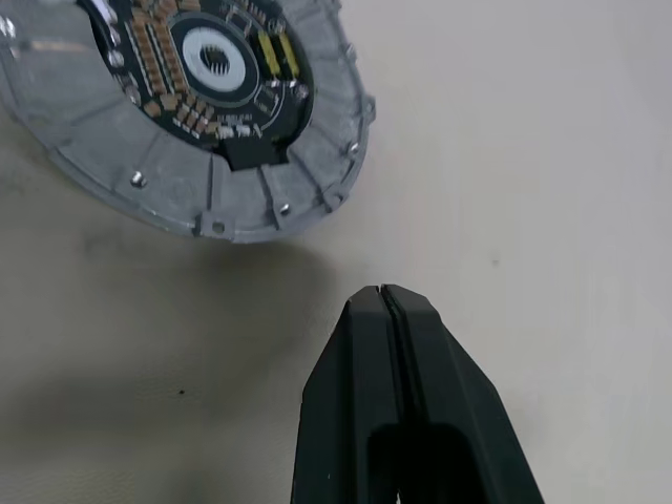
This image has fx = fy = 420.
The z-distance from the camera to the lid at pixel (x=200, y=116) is 95 mm.
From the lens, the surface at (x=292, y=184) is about 104 mm away.
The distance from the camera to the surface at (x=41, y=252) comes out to 89 mm.
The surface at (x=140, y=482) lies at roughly 84 mm from the camera.
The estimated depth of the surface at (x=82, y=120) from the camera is 79 mm.
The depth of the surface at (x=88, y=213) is 96 mm.
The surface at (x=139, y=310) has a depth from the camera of 94 mm.
